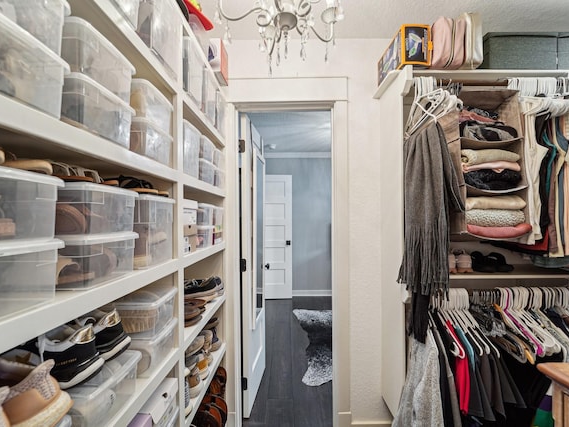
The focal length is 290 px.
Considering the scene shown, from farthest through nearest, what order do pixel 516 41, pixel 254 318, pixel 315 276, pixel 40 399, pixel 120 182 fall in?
pixel 315 276 > pixel 254 318 > pixel 516 41 > pixel 120 182 > pixel 40 399

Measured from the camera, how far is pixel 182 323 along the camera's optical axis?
3.66 feet

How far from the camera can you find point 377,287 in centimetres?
190

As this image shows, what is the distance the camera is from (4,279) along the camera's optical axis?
1.54 feet

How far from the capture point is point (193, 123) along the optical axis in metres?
1.43

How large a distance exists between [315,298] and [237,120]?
152 inches

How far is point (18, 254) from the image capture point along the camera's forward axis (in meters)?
0.48

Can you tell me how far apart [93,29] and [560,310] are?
7.79 ft

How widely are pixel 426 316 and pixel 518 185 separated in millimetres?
820

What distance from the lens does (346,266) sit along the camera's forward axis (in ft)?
6.25

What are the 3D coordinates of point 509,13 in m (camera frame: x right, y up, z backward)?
(1.29, 1.15, -1.69)

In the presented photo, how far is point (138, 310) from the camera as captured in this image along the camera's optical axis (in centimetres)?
89

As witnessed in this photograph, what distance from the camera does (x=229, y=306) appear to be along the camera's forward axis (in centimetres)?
192

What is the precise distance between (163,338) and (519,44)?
2240mm

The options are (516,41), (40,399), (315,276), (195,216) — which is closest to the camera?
(40,399)

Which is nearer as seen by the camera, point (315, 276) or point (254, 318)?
point (254, 318)

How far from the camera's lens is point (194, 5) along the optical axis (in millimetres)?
1247

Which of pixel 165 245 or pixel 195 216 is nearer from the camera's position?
pixel 165 245

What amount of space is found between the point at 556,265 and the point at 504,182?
0.52 meters

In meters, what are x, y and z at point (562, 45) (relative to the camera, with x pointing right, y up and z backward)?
(1.52, 0.92, -1.61)

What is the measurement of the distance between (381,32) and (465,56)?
22.9 inches

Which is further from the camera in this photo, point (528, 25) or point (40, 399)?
point (528, 25)

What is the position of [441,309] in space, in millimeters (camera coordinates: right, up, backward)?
(846, -518, -1585)
